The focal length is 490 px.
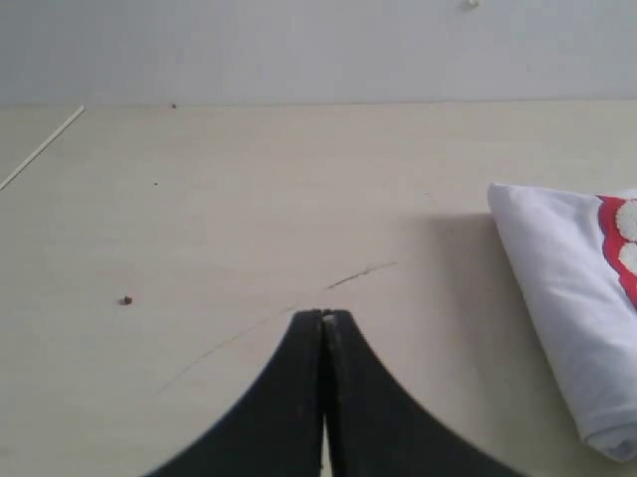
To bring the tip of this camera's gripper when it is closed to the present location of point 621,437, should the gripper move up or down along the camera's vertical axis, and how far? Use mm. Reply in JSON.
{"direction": "down", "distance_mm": 80}

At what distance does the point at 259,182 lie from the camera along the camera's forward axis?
20.43 inches

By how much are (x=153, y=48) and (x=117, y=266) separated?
0.347m

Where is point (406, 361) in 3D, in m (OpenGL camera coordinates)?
(0.059, -0.096, -0.325)

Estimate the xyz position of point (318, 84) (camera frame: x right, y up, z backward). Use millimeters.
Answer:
(2, 178, -663)

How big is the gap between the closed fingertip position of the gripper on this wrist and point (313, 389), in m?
0.038

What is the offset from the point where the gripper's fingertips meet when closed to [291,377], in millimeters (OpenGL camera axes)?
(-6, 4, 34)

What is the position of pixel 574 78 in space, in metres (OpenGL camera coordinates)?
(0.338, 0.182, -0.649)

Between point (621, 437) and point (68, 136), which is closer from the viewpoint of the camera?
point (621, 437)

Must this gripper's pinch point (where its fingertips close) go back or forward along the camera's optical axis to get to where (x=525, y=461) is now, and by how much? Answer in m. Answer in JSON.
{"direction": "forward", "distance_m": 0.150}

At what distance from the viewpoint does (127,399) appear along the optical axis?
1.012 ft

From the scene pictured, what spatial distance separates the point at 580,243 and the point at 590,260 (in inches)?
0.63

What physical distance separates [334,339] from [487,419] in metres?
0.234

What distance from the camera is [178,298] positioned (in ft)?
1.247

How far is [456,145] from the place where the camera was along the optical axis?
0.569m

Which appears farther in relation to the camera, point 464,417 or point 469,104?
point 469,104

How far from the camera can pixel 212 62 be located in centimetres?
64.8

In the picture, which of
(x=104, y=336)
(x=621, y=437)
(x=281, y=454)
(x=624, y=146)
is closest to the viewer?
(x=281, y=454)

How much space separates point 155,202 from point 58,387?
214 millimetres

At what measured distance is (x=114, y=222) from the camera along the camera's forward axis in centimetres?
46.8

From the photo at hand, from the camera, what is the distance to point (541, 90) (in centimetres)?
66.0

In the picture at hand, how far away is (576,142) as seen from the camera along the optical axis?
22.19 inches

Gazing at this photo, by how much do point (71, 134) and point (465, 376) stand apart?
552 millimetres

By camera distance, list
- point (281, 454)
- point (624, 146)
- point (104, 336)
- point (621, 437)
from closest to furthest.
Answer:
point (281, 454) < point (621, 437) < point (104, 336) < point (624, 146)

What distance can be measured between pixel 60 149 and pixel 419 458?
631 mm

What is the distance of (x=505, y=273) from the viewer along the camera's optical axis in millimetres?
390

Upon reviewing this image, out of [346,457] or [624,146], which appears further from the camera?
[624,146]
